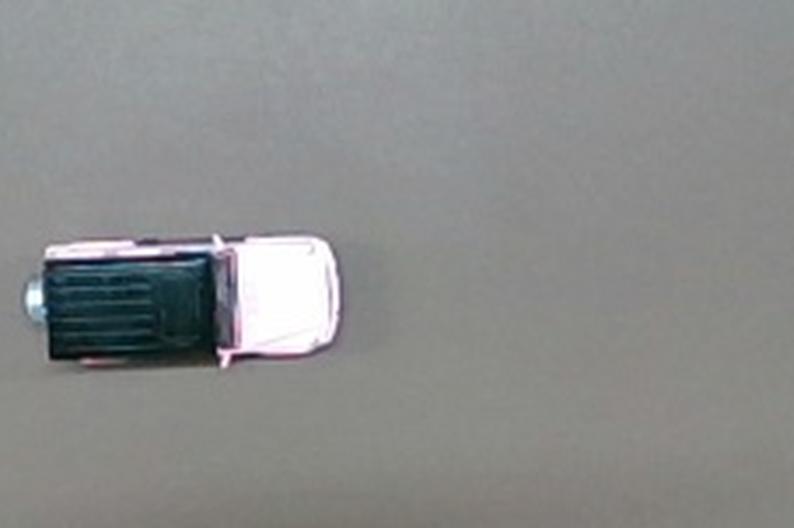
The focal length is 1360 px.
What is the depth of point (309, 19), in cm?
58.5
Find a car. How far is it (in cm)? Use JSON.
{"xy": [117, 298], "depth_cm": 56.5}
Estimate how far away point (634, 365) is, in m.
0.61
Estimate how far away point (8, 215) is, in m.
0.60
